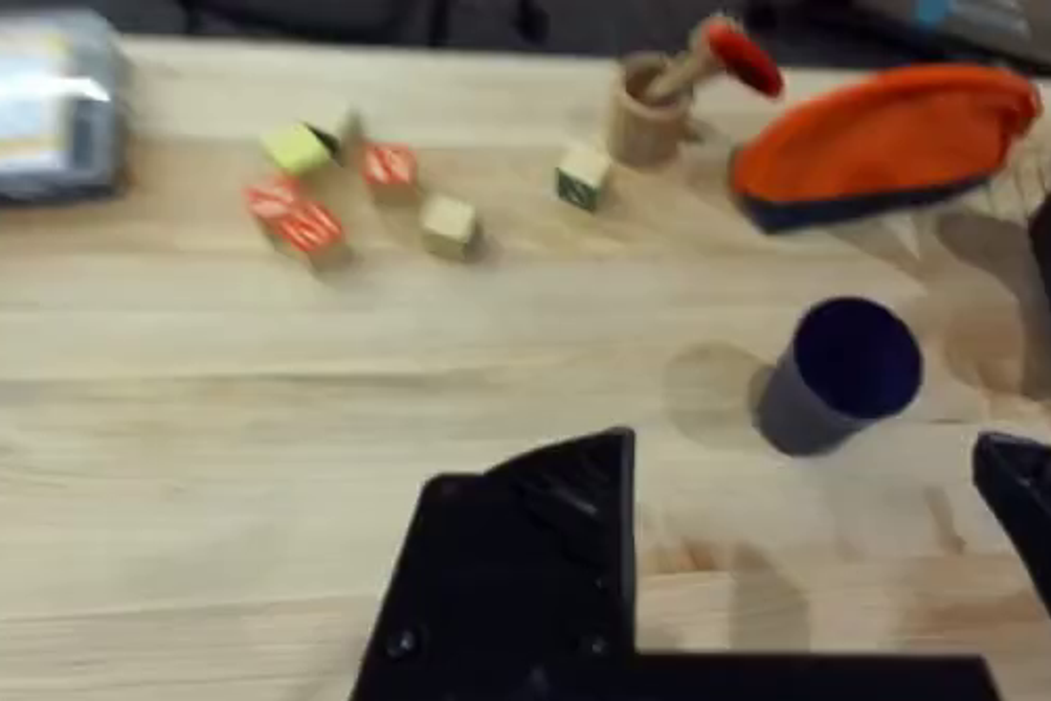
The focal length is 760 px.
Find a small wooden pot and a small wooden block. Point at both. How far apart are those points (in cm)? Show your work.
Small wooden pot: pixel (650, 126), depth ≈ 53.6 cm
Small wooden block: pixel (585, 166), depth ≈ 53.3 cm
Offset in the image plane ≈ 5.4 cm
Depth offset = 53.6 - 53.3 = 0.3 cm
Distance = √(offset in the image plane² + depth offset²) = √(5.4² + 0.3²) = 5.4 cm
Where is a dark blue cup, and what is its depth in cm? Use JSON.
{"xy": [844, 379], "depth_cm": 48.5}
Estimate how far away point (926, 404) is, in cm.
53.4
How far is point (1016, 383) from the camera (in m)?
0.552
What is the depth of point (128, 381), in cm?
46.0
